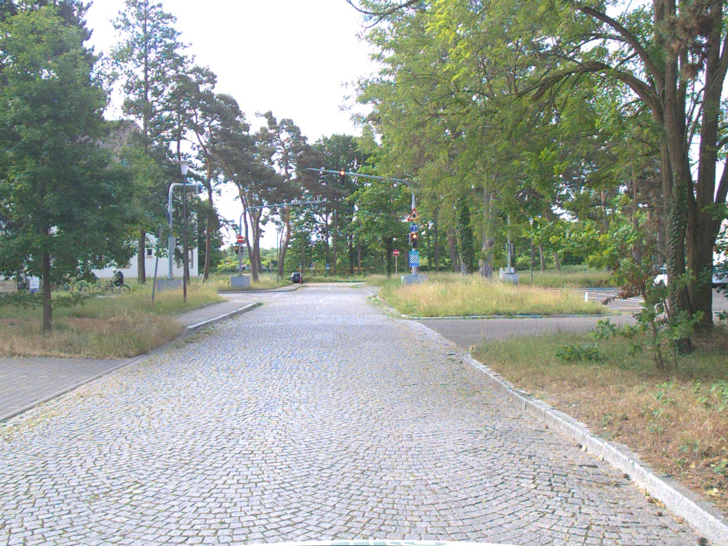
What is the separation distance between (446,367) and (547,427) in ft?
14.2

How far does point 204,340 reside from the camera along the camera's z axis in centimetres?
1701

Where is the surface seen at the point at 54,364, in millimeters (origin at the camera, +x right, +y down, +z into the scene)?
(-5580, 1568, 13133)

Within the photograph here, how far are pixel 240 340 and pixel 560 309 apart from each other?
1228 cm

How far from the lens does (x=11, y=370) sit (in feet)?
40.3

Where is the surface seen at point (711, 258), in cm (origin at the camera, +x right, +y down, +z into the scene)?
(562, -22, 1199)

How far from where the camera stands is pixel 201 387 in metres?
9.83

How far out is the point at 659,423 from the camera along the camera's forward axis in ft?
20.6

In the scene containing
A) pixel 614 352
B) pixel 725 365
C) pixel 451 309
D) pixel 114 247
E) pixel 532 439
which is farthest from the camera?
pixel 451 309

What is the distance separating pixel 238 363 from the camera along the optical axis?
1226cm

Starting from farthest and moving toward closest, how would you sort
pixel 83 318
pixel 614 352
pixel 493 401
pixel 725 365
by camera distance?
pixel 83 318, pixel 614 352, pixel 725 365, pixel 493 401

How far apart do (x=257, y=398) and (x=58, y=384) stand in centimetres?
382

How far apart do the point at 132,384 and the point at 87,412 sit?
2003 mm

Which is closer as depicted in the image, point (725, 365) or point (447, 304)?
point (725, 365)

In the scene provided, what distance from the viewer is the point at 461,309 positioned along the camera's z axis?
2441 centimetres

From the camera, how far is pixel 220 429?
7131mm

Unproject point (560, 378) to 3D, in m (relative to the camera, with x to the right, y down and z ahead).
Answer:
(2.49, 1.28, 9.36)

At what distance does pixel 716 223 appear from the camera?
40.4 ft

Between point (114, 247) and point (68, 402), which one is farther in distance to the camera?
point (114, 247)

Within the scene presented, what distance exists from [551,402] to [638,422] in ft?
5.72

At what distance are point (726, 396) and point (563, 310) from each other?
1834cm

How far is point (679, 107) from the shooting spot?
1268 centimetres
